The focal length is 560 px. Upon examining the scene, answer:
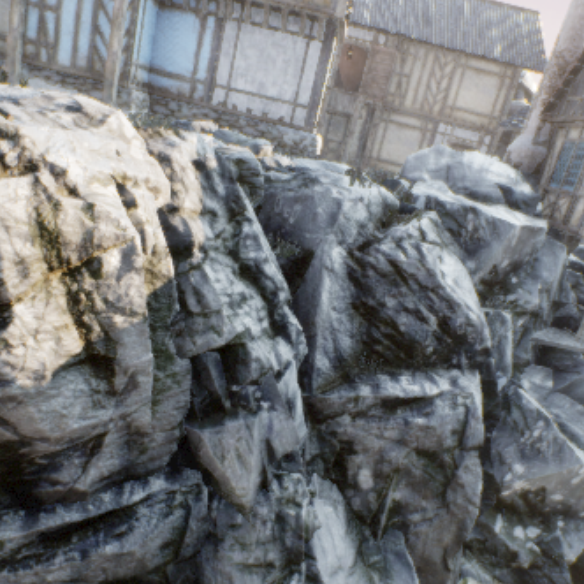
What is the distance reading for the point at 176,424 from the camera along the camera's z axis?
774 cm

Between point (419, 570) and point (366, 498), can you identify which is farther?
point (419, 570)

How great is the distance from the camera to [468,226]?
13.2 m

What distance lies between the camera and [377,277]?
11170 mm

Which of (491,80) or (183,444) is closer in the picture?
(183,444)

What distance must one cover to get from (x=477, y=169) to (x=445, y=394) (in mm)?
8544

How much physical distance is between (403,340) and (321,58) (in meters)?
8.86

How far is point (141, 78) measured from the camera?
16.0m

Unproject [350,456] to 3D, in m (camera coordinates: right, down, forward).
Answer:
(1.08, 3.03, 10.20)

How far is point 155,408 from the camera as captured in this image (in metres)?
7.47

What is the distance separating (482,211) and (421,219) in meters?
2.19

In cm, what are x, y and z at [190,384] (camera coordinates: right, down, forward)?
(-141, 131, 783)

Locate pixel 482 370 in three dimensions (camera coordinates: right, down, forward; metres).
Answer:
(4.21, 1.75, 12.36)

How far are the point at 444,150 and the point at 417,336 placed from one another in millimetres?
7774

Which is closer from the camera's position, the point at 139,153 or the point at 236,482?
the point at 139,153

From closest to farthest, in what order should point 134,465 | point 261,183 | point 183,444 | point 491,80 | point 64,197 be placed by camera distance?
point 64,197
point 134,465
point 183,444
point 261,183
point 491,80

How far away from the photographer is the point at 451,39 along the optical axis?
25.0 metres

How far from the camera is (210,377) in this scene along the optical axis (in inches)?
310

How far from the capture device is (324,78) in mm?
16153

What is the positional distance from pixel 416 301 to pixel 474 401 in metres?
2.31

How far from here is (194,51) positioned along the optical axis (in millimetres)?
16249

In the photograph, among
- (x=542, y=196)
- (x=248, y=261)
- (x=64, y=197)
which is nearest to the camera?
(x=64, y=197)

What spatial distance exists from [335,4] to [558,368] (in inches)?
478
